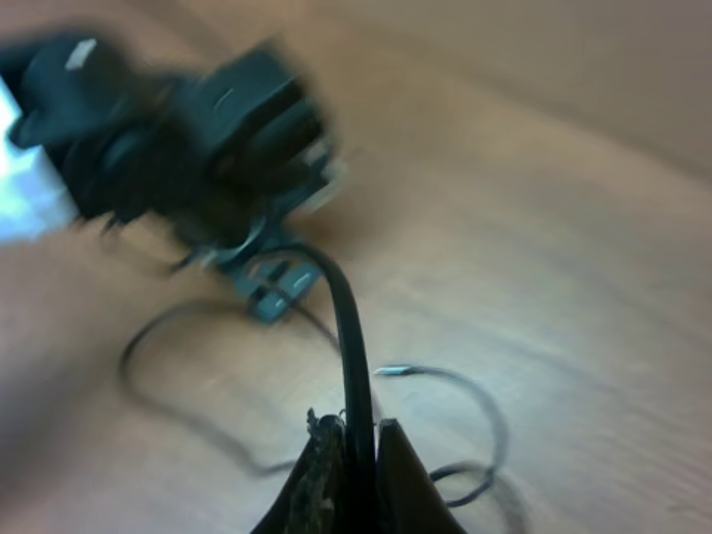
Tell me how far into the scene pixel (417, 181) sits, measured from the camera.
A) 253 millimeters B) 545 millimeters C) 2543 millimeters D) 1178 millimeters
B)
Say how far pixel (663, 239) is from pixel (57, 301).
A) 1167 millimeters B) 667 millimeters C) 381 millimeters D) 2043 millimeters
B)
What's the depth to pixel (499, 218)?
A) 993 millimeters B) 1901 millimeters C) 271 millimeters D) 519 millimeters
D)
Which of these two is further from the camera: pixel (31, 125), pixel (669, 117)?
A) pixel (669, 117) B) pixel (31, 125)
A)
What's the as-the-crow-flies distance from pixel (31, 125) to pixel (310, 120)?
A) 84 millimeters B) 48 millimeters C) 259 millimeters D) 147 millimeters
D)
